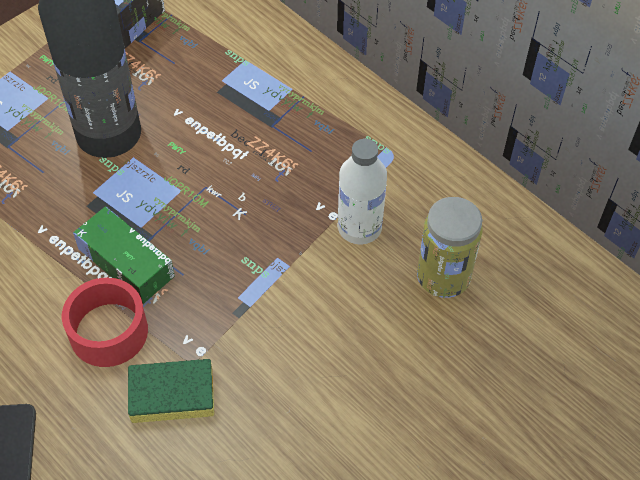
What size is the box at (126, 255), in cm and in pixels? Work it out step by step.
Actual size ≈ 12.4 cm
Edges: (86, 221), (162, 286)
Size in pixels = √((162 - 86)² + (286 - 221)²) = 100 px
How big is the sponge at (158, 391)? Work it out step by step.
Actual size ≈ 9.3 cm
Edges: (128, 394), (212, 387)
Size in pixels = √((212 - 128)² + (394 - 387)²) = 84 px
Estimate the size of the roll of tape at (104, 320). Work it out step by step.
Actual size ≈ 10.4 cm
Edges: (91, 280), (119, 364)
Size in pixels = √((119 - 91)² + (364 - 280)²) = 89 px
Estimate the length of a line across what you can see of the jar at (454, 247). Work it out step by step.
Actual size ≈ 6.4 cm
Edges: (422, 242), (477, 251)
Size in pixels = √((477 - 422)² + (251 - 242)²) = 56 px
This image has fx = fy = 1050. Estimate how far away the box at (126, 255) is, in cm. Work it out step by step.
Distance from the camera = focal length × actual size / size in pixels = 1050 × 12.4 / 100 = 130.2 cm
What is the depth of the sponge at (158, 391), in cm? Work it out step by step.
Distance from the camera = focal length × actual size / size in pixels = 1050 × 9.3 / 84 = 116.2 cm
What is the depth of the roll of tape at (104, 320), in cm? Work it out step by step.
Distance from the camera = focal length × actual size / size in pixels = 1050 × 10.4 / 89 = 122.7 cm
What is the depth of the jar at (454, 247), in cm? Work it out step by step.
Distance from the camera = focal length × actual size / size in pixels = 1050 × 6.4 / 56 = 120.0 cm
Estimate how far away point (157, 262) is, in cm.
125.5
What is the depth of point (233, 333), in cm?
124.8
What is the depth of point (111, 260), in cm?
125.6
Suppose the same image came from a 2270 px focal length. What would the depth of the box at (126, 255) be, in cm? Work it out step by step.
Distance from the camera = focal length × actual size / size in pixels = 2270 × 12.4 / 100 = 281.5 cm
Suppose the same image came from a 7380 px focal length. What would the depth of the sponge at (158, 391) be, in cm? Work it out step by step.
Distance from the camera = focal length × actual size / size in pixels = 7380 × 9.3 / 84 = 817.1 cm
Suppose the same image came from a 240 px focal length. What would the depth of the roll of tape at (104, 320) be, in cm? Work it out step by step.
Distance from the camera = focal length × actual size / size in pixels = 240 × 10.4 / 89 = 28.0 cm
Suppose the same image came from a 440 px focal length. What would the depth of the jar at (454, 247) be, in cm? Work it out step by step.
Distance from the camera = focal length × actual size / size in pixels = 440 × 6.4 / 56 = 50.3 cm
